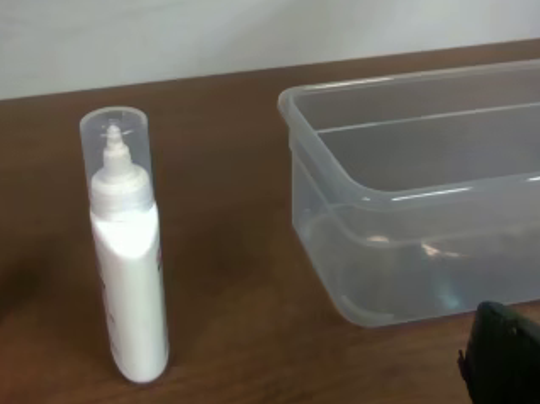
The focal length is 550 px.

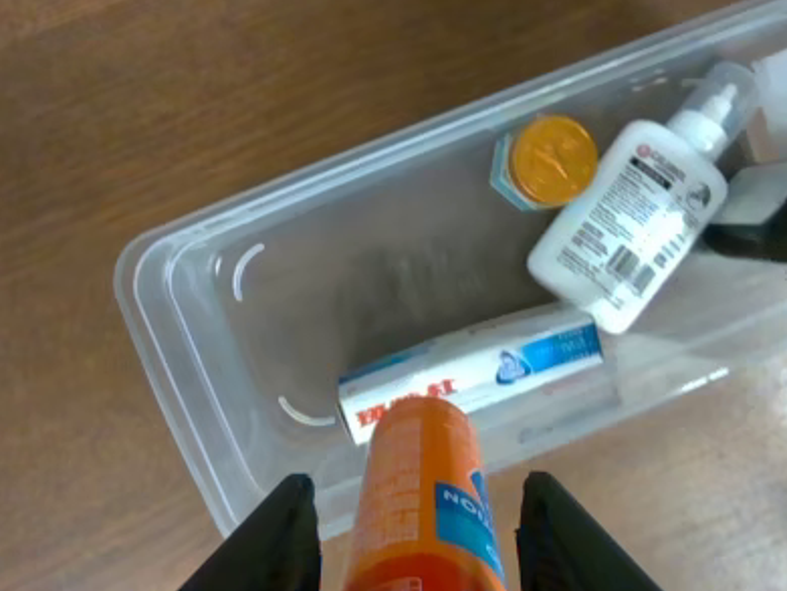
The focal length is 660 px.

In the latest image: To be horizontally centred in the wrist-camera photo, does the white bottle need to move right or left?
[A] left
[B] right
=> A
